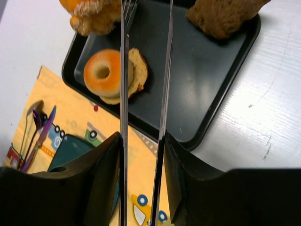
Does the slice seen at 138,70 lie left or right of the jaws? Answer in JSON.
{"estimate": "left"}
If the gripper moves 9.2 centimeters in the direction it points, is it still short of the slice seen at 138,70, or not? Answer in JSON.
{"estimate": true}
